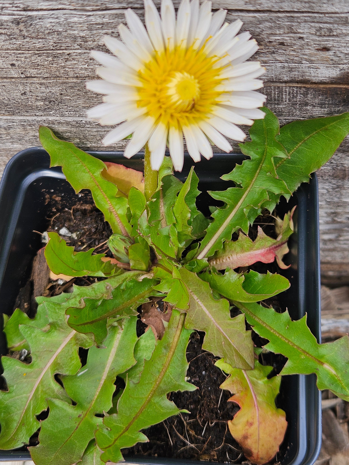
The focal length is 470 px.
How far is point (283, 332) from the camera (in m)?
0.14
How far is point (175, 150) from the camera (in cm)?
11.8
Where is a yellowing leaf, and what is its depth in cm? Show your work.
Pixel: (256, 248)
Edge pixels: (211, 264), (293, 230)
Size in the image = sqrt((293 - 211)^2 + (264 - 230)^2) = 89 px
Physical size: about 2.8 cm
Depth = focal length * physical size / size in the image = 470 * 2.8 / 89 = 14.8 cm
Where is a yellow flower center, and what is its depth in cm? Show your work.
Pixel: (179, 86)
Edge pixels: (138, 104), (221, 67)
Size in the image = sqrt((221 - 138)^2 + (104 - 67)^2) = 91 px
Physical size: about 2.3 cm
Depth = focal length * physical size / size in the image = 470 * 2.3 / 91 = 11.9 cm
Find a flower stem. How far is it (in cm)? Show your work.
Pixel: (149, 176)
Edge pixels: (146, 143), (148, 201)
Size in the image = sqrt((148 - 146)^2 + (201 - 143)^2) = 58 px
Physical size: about 1.7 cm
Depth = focal length * physical size / size in the image = 470 * 1.7 / 58 = 13.8 cm
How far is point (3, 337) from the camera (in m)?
0.15
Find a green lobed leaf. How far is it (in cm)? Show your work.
Pixel: (248, 183)
Edge pixels: (203, 257), (277, 119)
Size in the image = sqrt((277 - 203)^2 + (257 - 119)^2) = 157 px
Physical size: about 5.0 cm
Depth = focal length * physical size / size in the image = 470 * 5.0 / 157 = 15.0 cm
